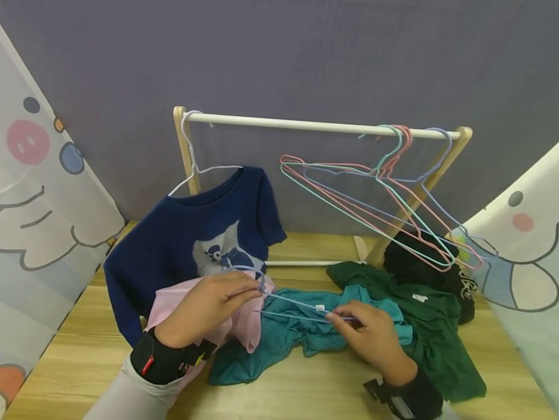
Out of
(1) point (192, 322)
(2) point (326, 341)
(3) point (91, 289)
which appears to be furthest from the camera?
(3) point (91, 289)

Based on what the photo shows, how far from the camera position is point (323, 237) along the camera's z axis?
80.9 cm

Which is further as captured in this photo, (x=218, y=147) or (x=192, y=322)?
(x=218, y=147)

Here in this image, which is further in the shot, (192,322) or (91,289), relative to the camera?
(91,289)

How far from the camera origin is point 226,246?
64.8 centimetres

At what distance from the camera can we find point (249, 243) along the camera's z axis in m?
0.714

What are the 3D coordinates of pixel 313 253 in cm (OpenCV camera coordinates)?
(9.7, 14.1, 76.4)

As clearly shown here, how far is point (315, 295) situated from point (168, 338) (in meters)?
0.378

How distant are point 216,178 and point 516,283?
738 millimetres

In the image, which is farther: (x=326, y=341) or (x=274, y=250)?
(x=274, y=250)

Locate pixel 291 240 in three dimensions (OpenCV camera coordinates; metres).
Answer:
(0.036, 0.100, 0.787)

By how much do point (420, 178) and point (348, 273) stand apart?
30.7 cm

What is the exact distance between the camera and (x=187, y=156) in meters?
0.426

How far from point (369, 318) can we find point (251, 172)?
1.255 ft

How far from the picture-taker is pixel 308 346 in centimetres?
55.2

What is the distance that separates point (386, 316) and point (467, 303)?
34.9cm

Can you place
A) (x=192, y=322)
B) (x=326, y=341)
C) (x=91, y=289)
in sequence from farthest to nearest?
(x=91, y=289), (x=326, y=341), (x=192, y=322)

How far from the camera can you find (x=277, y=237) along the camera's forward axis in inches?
30.40

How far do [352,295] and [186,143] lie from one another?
483 millimetres

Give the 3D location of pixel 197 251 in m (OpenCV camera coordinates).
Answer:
(-0.185, 0.103, 0.582)

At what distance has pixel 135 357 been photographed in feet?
1.092

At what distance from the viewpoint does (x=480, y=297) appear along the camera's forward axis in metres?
0.689

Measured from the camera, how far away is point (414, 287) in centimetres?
65.2
